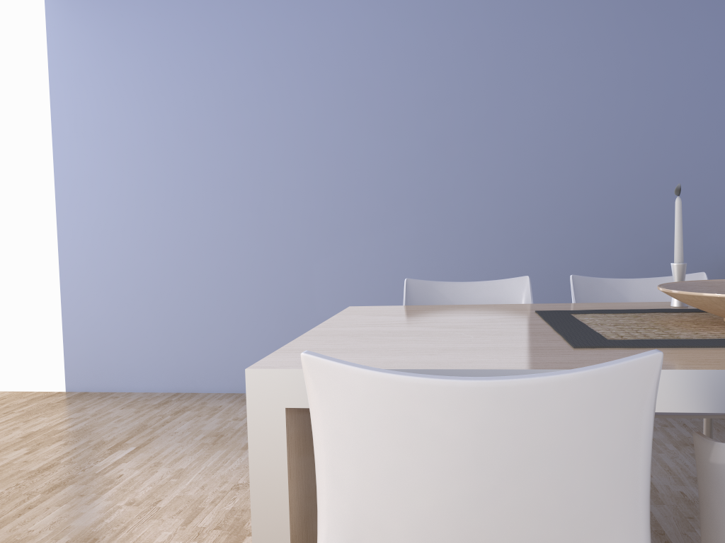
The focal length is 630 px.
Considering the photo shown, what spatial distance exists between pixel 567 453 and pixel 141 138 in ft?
12.3

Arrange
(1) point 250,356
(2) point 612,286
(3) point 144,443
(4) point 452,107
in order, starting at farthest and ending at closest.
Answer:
(1) point 250,356, (4) point 452,107, (3) point 144,443, (2) point 612,286

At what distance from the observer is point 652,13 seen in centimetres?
345

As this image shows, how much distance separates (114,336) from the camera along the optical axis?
4.06 m

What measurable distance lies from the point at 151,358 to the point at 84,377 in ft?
1.61

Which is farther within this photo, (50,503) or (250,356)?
(250,356)

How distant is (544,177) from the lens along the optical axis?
358 cm

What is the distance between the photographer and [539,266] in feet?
11.9

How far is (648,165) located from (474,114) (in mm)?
1006

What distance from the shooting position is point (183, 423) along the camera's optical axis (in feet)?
10.8

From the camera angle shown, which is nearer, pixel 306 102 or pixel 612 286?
pixel 612 286

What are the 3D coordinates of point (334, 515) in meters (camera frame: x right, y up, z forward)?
(-0.04, -0.33, 0.84)

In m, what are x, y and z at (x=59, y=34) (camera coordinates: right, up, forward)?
(-1.93, 1.52, 4.01)

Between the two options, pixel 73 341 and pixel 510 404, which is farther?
pixel 73 341

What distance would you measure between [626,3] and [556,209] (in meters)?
1.19

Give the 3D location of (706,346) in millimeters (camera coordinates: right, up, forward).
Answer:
(624, -137, 1138)

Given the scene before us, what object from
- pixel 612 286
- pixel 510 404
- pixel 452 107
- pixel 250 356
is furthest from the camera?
pixel 250 356

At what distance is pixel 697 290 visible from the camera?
158 centimetres

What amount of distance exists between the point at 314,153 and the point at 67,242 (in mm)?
1730

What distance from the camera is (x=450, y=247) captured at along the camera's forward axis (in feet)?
12.1

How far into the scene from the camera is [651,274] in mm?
3523

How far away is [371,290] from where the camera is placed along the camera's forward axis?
378 centimetres

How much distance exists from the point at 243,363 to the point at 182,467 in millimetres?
1306
